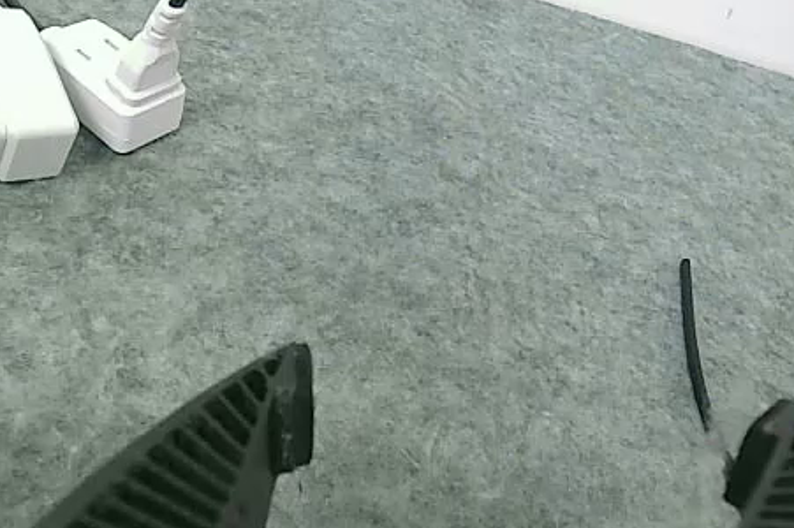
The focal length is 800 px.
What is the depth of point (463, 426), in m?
0.222
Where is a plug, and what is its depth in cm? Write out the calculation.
Pixel: (125, 90)
Endpoints: (112, 28), (141, 144)
Apparent size = √((141 − 112)² + (144 − 28)²) = 120 px
True size ≈ 3.9 cm
Distance from the camera = focal length × true size ÷ apparent size = 800 × 3.9 ÷ 120 = 26.0 cm
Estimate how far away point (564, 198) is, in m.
0.303
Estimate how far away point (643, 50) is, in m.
0.401
